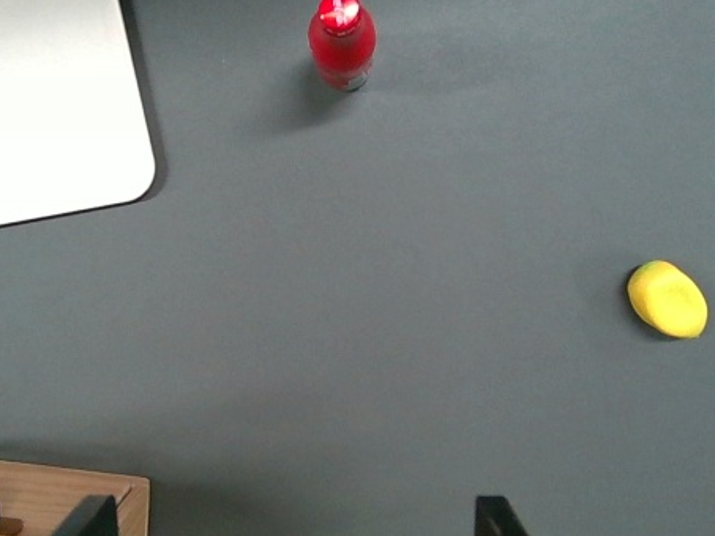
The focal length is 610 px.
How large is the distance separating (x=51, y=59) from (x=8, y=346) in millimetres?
293

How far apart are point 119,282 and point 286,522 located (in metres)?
0.310

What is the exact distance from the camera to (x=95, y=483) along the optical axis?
0.598 meters

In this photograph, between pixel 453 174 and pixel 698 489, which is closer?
pixel 453 174

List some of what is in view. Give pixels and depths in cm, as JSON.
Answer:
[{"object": "cabinet", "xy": [13, 487], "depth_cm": 57.3}]

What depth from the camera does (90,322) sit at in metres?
0.609

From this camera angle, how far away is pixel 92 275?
602 millimetres

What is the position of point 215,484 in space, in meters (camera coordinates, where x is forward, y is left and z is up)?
(0.634, 0.153, -0.233)

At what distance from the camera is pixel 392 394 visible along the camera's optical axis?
622 millimetres

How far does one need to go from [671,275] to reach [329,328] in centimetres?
32.5

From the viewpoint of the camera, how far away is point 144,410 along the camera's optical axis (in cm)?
62.2

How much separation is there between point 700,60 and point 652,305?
0.230 metres

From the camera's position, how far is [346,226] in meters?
0.598

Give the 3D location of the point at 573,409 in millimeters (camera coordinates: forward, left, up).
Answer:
(627, -221, -146)

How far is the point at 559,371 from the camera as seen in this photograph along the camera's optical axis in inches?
24.45

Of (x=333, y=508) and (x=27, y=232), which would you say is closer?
(x=27, y=232)

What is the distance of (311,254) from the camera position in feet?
1.975
